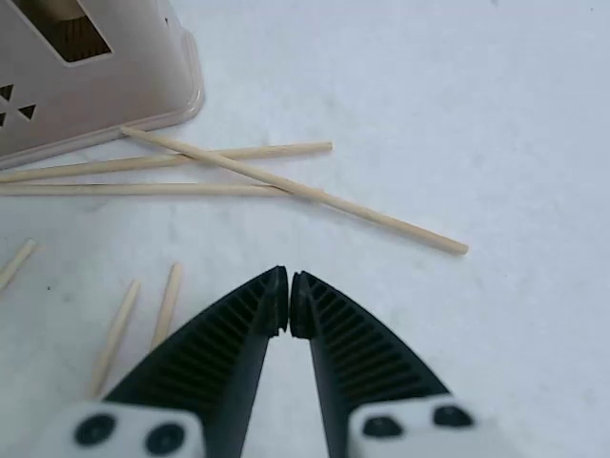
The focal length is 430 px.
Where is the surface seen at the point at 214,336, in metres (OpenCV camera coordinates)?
(-0.024, 0.026, 0.104)

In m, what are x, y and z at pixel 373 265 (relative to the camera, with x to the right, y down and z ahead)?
(0.028, 0.017, 0.207)

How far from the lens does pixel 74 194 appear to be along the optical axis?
239 millimetres

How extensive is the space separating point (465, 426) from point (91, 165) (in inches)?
9.39

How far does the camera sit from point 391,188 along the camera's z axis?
0.725 ft

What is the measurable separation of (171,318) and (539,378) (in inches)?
6.57

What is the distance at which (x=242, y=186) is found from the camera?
230mm

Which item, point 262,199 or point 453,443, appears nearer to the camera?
point 453,443

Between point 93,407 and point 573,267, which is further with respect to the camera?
point 573,267

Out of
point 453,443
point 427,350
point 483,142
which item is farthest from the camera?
point 483,142

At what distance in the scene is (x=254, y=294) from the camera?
12.4cm

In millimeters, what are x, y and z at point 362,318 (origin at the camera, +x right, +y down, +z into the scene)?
(12, 23, 112)

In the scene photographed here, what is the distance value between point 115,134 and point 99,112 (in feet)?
0.060

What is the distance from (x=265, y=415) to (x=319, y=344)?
0.103 metres

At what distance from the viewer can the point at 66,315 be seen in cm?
21.3

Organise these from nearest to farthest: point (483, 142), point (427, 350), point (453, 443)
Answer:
point (453, 443) → point (427, 350) → point (483, 142)

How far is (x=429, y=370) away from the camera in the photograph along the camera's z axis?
0.298 ft

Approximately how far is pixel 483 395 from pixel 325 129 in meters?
0.152

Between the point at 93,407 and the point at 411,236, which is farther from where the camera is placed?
the point at 411,236

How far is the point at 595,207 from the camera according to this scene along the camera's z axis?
0.206m

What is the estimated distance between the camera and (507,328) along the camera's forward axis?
19.0cm

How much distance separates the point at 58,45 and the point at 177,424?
0.183 m

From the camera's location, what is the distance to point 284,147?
235 millimetres
